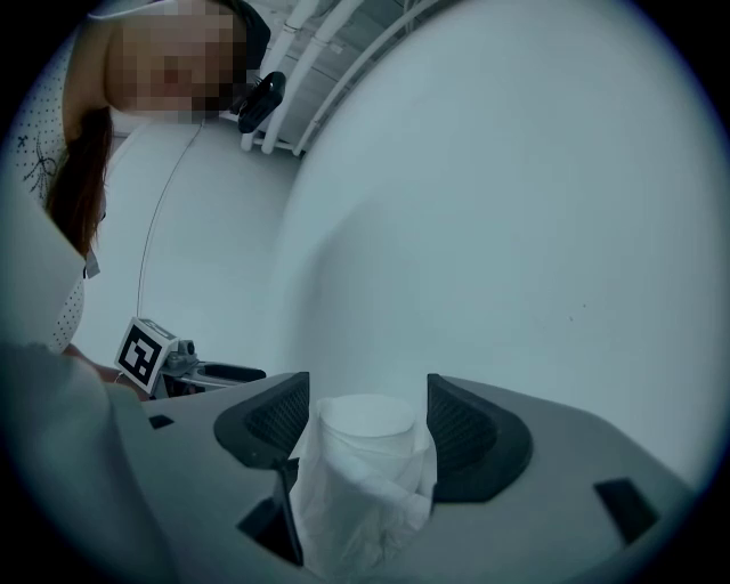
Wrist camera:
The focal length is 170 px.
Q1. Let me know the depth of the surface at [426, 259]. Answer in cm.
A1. That's 12.5 cm.

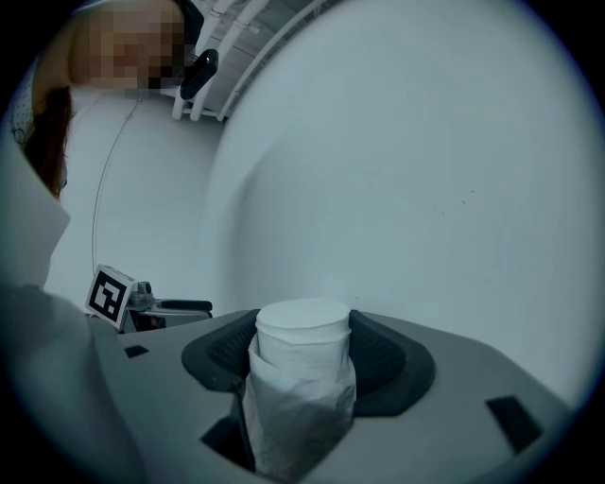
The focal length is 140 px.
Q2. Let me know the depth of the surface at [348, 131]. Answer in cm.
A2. That's 12.0 cm.

